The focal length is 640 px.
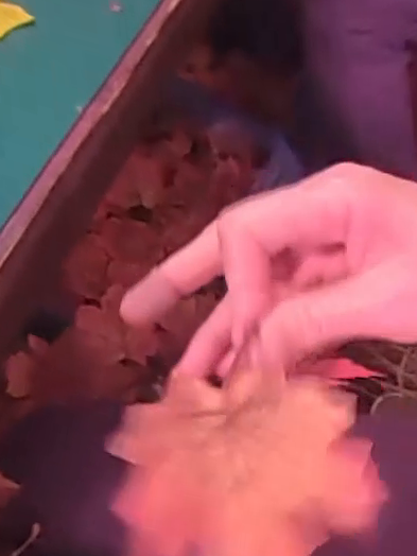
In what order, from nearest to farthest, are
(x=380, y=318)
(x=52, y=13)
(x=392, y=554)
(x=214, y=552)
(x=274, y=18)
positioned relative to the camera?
(x=214, y=552)
(x=380, y=318)
(x=52, y=13)
(x=392, y=554)
(x=274, y=18)

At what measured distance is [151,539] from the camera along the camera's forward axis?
0.210 m

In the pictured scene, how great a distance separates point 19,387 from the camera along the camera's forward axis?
2.040 ft

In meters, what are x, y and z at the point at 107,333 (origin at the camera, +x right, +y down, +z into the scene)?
(-0.096, 0.054, 0.609)

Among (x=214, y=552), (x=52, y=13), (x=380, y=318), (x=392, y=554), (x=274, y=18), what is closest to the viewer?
(x=214, y=552)

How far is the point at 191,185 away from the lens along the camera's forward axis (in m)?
0.865

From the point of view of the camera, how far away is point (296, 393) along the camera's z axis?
9.54 inches

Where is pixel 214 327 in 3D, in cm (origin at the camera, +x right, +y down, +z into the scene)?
(0.3, 2.0, 26.2)

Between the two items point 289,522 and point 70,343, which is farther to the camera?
point 70,343

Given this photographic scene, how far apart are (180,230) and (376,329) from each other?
642mm

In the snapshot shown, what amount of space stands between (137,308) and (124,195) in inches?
23.24

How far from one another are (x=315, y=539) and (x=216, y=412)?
0.184 ft

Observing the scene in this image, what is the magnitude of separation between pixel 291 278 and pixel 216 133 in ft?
2.067

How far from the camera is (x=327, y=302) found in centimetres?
23.5

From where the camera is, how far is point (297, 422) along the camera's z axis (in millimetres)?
240

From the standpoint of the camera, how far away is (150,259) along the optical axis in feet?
2.750

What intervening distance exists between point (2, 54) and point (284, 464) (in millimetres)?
253

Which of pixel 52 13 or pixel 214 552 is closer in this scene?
pixel 214 552

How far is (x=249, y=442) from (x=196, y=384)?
3.1 cm

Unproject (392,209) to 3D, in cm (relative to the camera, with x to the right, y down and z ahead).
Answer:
(6.5, -2.4, 23.2)

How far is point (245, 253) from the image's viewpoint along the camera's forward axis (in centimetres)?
23.3

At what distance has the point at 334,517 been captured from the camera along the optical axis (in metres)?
0.224

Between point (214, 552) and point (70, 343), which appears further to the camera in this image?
point (70, 343)
